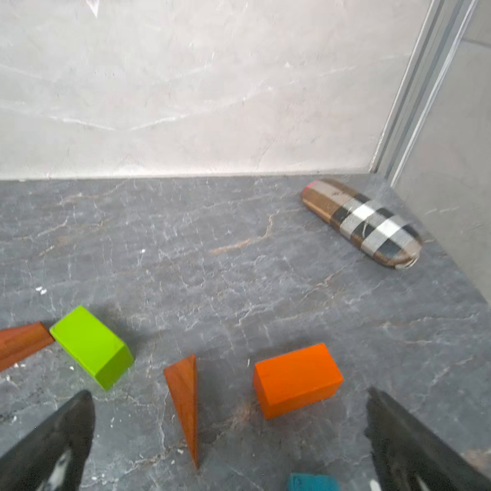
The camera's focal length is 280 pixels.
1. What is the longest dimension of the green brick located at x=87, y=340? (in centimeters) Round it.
Roughly 7 cm at its longest.
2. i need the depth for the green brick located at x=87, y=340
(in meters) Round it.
Looks like 0.22 m.
